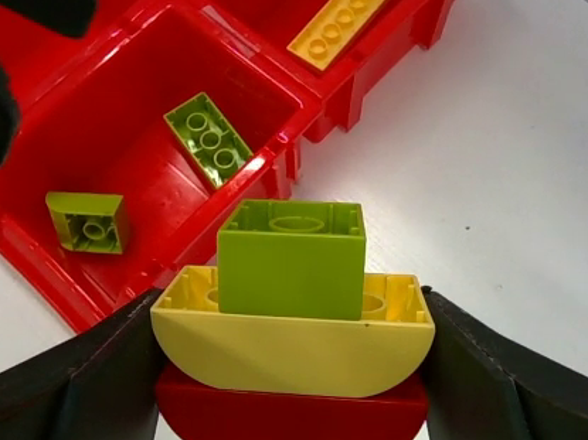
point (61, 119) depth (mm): 310
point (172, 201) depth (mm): 360
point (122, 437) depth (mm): 107
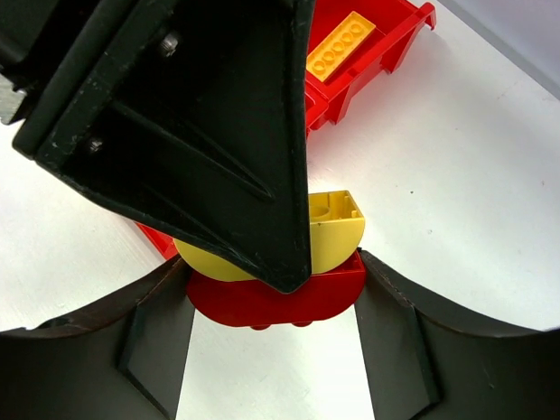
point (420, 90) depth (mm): 380
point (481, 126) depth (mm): 370
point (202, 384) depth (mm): 295
